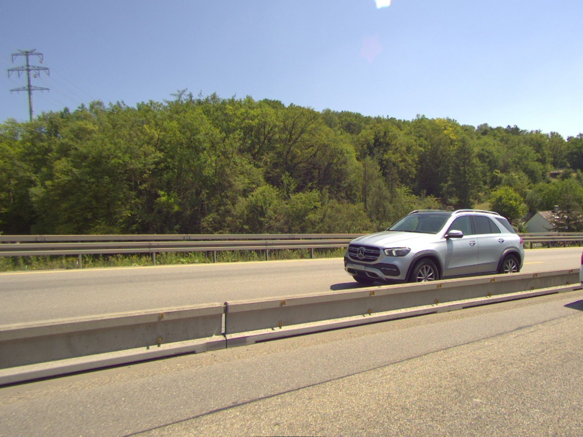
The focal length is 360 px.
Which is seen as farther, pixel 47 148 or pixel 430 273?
pixel 47 148

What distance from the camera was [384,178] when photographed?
224ft

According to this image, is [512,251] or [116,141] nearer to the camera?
[512,251]

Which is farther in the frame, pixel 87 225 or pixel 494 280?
pixel 87 225

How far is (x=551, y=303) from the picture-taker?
665 centimetres

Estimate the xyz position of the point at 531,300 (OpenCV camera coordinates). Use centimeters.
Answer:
(457, 150, 681)

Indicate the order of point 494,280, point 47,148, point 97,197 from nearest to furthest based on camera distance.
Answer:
point 494,280, point 97,197, point 47,148

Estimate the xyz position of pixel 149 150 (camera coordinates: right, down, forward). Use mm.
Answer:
(-21351, -9799, 54228)

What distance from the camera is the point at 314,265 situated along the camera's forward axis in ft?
36.9

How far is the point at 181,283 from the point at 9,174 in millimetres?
74297

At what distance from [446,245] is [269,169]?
62.2m

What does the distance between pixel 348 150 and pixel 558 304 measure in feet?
248

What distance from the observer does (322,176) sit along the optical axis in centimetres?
6558

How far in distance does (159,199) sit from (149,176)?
5.26 metres

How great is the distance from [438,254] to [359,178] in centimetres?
6154

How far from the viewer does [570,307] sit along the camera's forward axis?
21.1 feet

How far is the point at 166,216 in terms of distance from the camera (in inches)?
2530

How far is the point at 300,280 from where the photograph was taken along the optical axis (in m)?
8.60

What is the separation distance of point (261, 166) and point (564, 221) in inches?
2213

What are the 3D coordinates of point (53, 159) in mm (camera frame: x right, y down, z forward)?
(-36537, -8702, 55134)

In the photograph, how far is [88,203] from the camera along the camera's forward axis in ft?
173

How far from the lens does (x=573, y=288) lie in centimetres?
653

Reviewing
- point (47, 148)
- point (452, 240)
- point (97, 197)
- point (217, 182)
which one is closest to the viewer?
point (452, 240)
